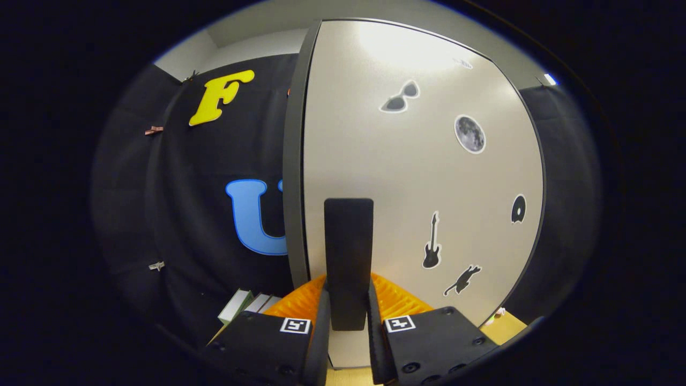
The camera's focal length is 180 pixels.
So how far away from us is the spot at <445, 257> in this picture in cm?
16.2cm
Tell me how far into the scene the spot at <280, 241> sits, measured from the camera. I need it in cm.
56.2cm
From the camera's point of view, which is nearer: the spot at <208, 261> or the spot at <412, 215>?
the spot at <412, 215>
